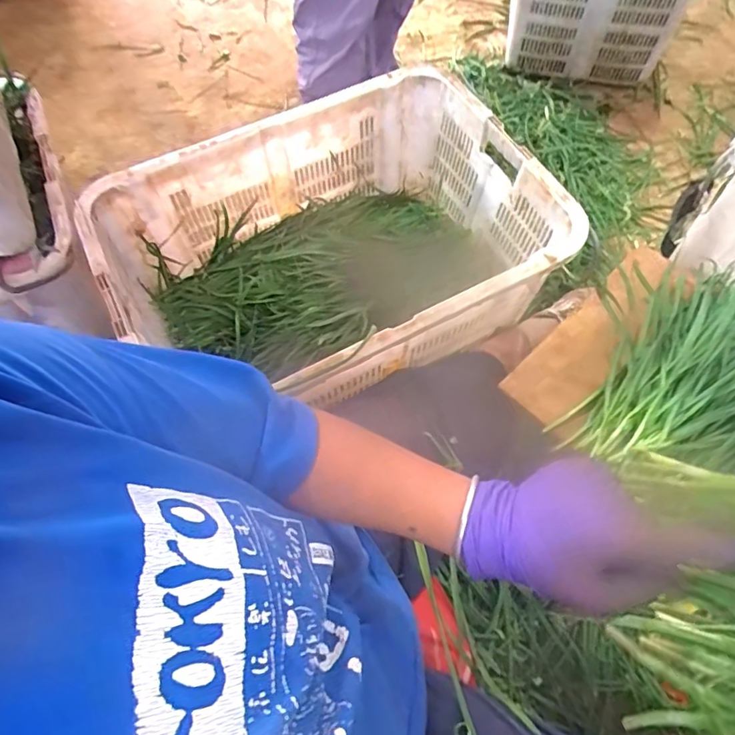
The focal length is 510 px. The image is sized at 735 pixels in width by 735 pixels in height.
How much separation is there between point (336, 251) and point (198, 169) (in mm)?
280

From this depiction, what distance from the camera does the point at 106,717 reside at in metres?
0.196

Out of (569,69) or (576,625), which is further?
(569,69)

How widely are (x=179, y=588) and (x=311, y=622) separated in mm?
100

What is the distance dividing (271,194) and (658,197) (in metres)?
0.938

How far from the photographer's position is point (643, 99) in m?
1.422

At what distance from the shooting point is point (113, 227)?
2.882 feet

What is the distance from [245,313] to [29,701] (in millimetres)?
795

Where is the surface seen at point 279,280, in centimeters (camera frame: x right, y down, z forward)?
(-16.0, -15.9, 94.2)

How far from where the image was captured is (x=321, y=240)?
1001 mm

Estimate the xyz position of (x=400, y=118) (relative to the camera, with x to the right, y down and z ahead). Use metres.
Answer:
(0.062, -0.466, 0.963)

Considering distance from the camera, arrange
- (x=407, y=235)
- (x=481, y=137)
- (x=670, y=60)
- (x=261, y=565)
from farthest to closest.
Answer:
(x=670, y=60) > (x=407, y=235) > (x=481, y=137) > (x=261, y=565)

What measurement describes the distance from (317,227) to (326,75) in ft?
0.970

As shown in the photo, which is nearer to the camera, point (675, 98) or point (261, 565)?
point (261, 565)

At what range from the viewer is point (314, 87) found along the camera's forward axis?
103.5 centimetres

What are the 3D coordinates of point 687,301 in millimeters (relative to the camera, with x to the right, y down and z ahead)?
(472, -97, 758)

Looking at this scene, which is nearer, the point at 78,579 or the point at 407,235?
the point at 78,579

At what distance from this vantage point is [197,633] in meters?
0.232

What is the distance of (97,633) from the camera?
204 mm

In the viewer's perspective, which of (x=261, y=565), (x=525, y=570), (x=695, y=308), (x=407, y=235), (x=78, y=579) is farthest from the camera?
(x=407, y=235)

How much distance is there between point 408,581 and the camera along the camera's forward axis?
0.573m

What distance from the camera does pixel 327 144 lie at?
3.062 feet

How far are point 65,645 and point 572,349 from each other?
72.6 centimetres
